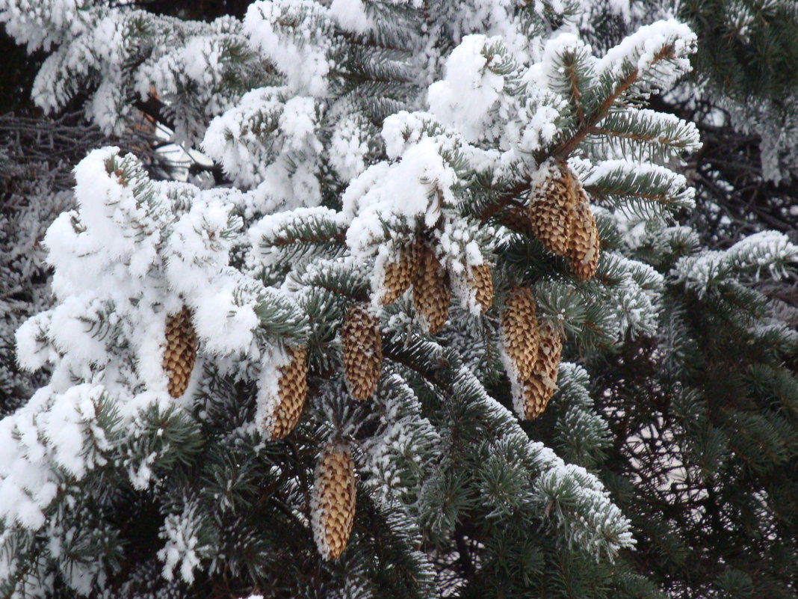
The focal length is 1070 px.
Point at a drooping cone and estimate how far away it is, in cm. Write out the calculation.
Location: (332, 501)
Edges: (329, 559), (337, 443)
Size in the image = √((337 - 329)² + (559 - 443)²) = 116 px
Real size ≈ 8.6 cm
Distance from the camera = focal length × real size / size in the image = 1070 × 8.6 / 116 = 79.3 cm
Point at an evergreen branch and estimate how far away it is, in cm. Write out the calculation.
Location: (607, 106)
Edges: (554, 155), (671, 45)
Size in the image = √((671 - 554)² + (155 - 45)²) = 161 px
Real size ≈ 11.3 cm
Distance from the camera = focal length × real size / size in the image = 1070 × 11.3 / 161 = 75.1 cm
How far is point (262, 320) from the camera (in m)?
0.746
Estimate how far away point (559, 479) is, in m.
0.855
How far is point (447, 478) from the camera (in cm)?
86.2
